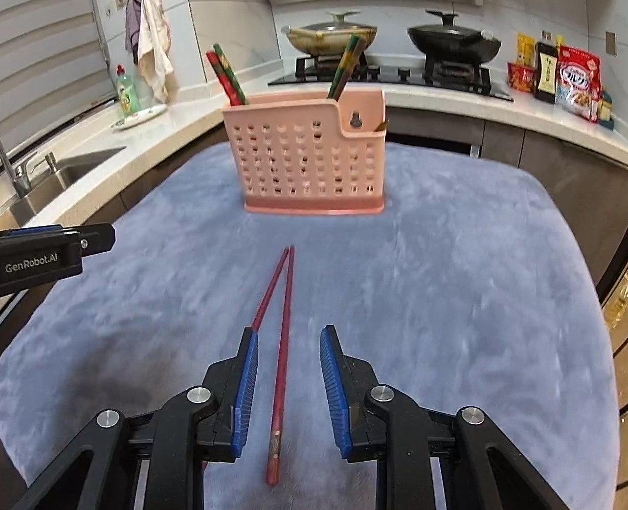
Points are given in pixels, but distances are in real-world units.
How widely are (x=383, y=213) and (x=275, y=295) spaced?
177 mm

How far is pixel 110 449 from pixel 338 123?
1.053ft

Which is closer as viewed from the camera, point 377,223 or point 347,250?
point 347,250

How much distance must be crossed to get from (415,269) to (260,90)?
2.605 feet

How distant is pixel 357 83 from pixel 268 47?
0.628 m

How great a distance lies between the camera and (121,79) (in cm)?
81.6

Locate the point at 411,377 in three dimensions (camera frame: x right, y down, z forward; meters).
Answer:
(0.077, 0.094, 0.215)

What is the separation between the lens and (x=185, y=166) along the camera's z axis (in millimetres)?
552

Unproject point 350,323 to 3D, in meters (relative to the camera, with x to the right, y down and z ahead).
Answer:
(0.032, 0.060, 0.259)

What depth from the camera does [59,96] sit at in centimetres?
67.4

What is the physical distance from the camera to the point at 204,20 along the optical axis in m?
0.710

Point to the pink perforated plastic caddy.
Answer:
(311, 164)

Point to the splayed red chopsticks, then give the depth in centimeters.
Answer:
[281, 350], 24.1 centimeters

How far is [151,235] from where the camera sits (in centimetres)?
38.2

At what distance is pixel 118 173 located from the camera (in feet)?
1.524

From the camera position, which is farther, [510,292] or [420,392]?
[510,292]

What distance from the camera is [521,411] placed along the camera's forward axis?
174 mm

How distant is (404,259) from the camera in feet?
1.022
